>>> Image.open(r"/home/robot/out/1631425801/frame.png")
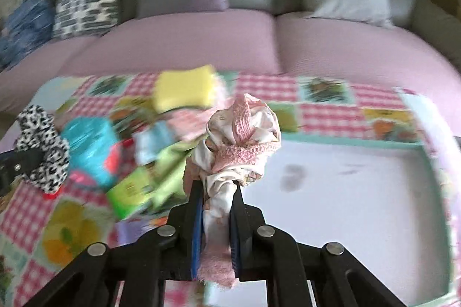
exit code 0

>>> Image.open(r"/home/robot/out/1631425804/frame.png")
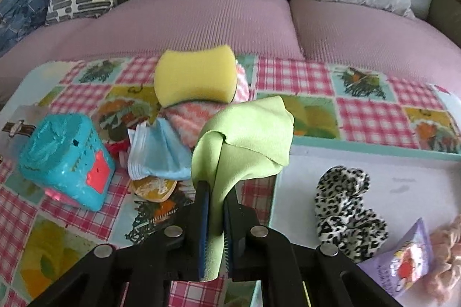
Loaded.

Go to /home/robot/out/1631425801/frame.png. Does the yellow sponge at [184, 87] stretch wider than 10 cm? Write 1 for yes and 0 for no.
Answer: 0
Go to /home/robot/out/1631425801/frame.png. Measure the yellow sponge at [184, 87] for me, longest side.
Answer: Maybe 10.6 cm.
